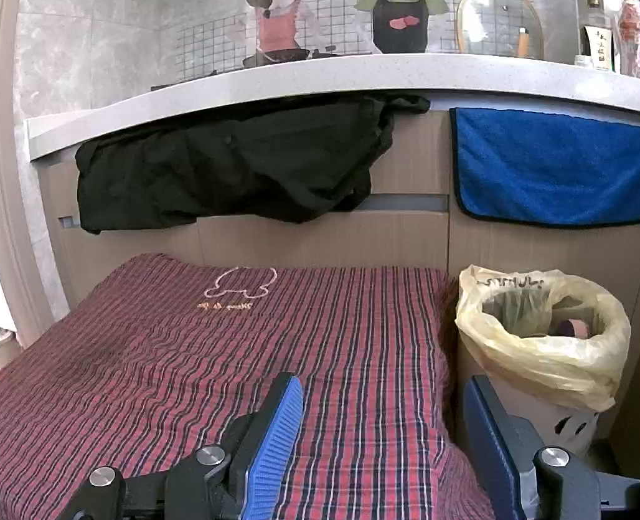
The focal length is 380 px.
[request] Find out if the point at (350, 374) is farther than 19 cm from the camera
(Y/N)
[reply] Y
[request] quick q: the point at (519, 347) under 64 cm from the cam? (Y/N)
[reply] Y
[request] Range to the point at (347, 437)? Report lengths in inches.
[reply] approximately 11.4 in
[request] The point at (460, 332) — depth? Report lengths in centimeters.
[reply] approximately 43.5 cm
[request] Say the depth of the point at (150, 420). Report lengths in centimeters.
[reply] approximately 32.3 cm
